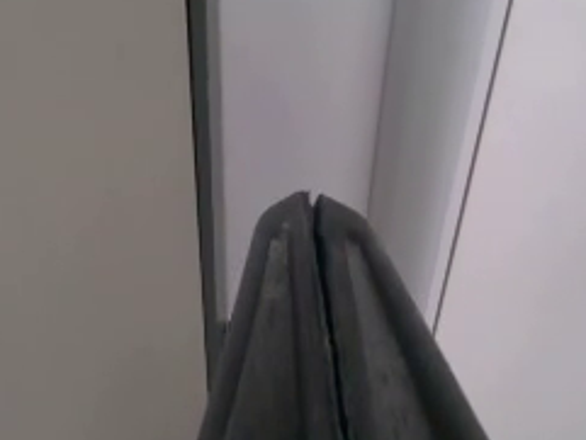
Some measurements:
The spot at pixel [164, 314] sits 713 millimetres from the camera.
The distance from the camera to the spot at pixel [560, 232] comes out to 679 millimetres.
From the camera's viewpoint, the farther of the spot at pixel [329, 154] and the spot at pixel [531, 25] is the spot at pixel [329, 154].
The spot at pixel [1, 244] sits 646 millimetres from the camera.
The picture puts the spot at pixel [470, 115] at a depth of 602 millimetres.
